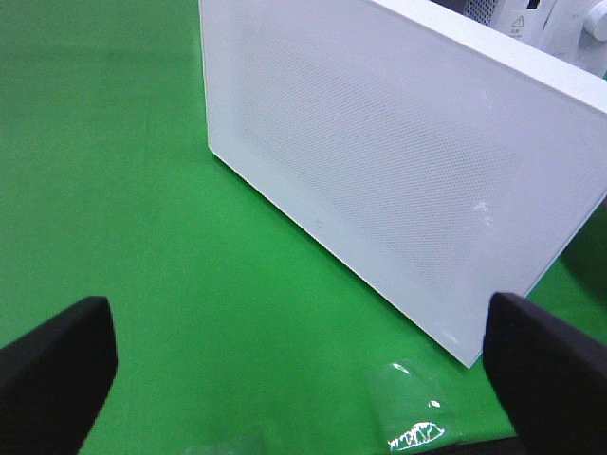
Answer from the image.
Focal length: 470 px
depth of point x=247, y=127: 43.4 cm
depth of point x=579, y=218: 23.8 cm
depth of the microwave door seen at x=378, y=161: 32.6 cm
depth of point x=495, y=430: 35.5 cm
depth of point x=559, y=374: 9.2 cm
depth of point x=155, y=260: 43.8 cm
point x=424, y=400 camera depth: 36.6 cm
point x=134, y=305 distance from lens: 40.5 cm
